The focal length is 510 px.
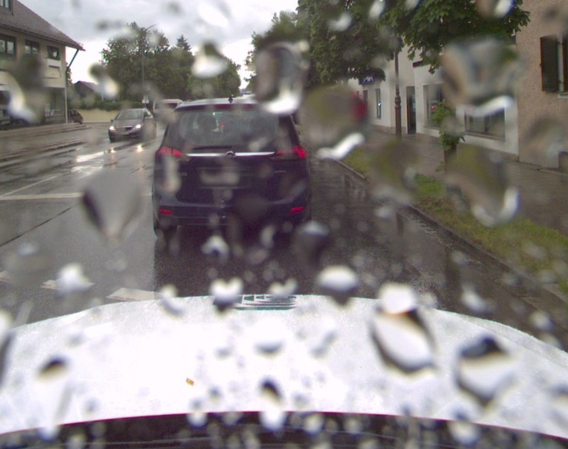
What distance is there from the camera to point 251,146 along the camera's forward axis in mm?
5225

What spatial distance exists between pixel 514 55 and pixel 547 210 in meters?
6.38

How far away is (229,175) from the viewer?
5.31 meters

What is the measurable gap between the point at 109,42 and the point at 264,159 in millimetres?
54667

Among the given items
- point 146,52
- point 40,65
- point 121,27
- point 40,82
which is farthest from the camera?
point 146,52

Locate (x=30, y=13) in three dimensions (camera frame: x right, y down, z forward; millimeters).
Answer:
(-19002, -15130, 34147)

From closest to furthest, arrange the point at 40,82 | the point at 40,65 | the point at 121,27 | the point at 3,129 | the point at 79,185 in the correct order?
the point at 79,185 < the point at 3,129 < the point at 40,65 < the point at 40,82 < the point at 121,27

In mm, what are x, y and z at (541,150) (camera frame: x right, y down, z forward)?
(5510, -1623, 11339)

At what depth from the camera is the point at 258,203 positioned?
17.4 ft

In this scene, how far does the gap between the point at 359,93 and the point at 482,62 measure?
66.9ft

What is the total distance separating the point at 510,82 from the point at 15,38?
2804 cm

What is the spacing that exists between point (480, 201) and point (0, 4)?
31.7 m

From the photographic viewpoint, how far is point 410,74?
24.2 metres

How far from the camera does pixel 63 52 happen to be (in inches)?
1381

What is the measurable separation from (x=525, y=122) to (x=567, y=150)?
1.69 meters

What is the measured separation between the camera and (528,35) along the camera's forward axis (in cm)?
1116

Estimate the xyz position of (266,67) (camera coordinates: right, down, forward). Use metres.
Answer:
(-1.98, -16.23, 51.78)

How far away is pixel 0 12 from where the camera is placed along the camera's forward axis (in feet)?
89.6

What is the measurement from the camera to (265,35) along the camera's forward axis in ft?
171

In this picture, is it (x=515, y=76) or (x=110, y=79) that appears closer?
(x=515, y=76)

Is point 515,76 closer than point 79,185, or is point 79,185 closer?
point 79,185

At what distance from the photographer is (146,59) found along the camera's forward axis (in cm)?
5661

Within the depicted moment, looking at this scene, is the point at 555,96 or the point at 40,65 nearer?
the point at 555,96
